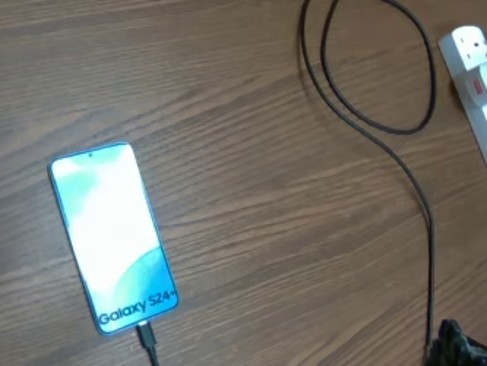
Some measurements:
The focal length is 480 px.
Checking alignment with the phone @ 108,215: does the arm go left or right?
To grasp the phone @ 108,215, the jaws have to slide left.

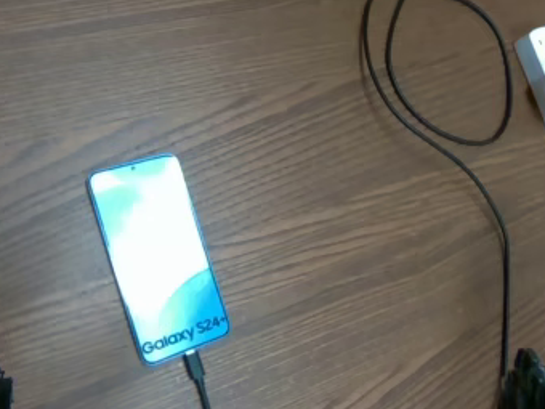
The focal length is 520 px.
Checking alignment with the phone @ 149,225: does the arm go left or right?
To grasp the phone @ 149,225, the jaws have to slide left.

